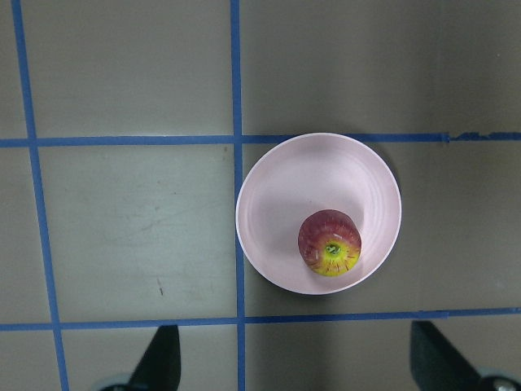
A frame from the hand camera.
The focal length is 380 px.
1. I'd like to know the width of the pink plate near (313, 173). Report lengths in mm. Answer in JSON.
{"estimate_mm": 199}
